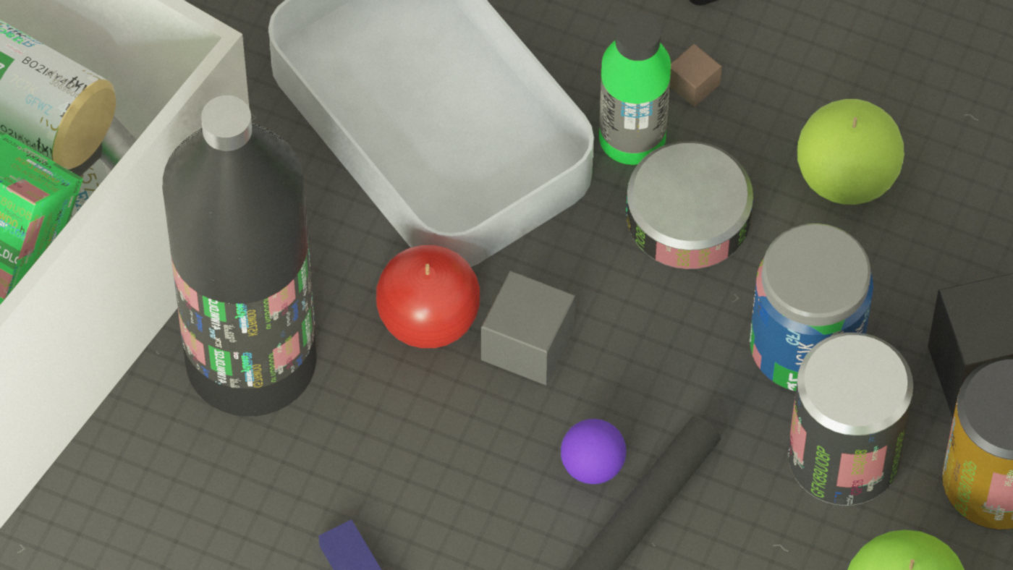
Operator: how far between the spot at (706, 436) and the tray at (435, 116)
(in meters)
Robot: about 0.32 m
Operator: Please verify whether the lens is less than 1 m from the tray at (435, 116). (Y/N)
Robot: N
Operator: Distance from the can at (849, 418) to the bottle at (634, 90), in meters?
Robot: about 0.29 m
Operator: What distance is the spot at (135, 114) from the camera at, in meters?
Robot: about 2.92 m
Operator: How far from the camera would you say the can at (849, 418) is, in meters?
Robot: about 2.74 m
